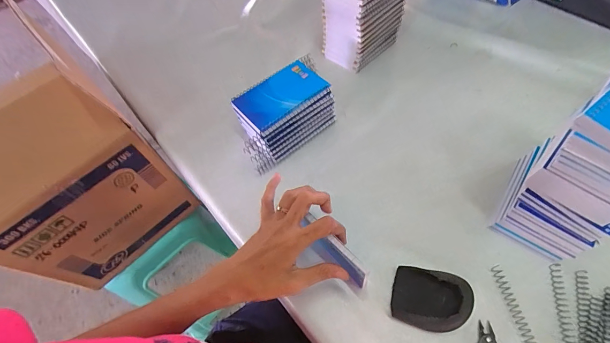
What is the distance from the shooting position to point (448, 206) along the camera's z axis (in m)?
0.428

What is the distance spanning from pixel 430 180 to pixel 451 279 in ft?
0.484

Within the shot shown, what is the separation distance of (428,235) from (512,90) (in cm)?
30.0

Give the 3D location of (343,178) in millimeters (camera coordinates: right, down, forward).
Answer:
(58, 10, 459)

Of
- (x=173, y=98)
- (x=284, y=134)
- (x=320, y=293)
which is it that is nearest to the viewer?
(x=320, y=293)

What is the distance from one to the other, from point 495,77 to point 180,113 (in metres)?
0.558

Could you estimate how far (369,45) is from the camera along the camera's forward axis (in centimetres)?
54.1

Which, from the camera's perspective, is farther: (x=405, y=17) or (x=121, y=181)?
(x=405, y=17)

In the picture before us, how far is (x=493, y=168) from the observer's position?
44.3cm

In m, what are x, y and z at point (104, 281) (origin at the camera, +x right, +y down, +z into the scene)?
(-0.405, 0.223, 0.639)

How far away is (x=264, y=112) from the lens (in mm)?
443

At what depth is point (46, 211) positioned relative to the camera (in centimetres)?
47.2

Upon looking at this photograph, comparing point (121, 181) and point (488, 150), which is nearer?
point (488, 150)

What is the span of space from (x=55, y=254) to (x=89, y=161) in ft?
0.594

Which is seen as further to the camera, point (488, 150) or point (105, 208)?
point (105, 208)

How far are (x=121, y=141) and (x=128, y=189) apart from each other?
0.103 metres

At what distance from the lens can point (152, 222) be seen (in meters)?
0.638

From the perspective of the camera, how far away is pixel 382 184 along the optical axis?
0.456 meters

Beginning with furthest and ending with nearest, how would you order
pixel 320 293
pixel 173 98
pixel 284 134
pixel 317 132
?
pixel 173 98 > pixel 317 132 > pixel 284 134 > pixel 320 293

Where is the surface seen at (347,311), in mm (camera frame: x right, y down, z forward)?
(51, 167, 370)

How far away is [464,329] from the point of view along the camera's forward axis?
1.136ft

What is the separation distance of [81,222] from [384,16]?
2.013ft

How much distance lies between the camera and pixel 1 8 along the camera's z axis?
169.3 cm
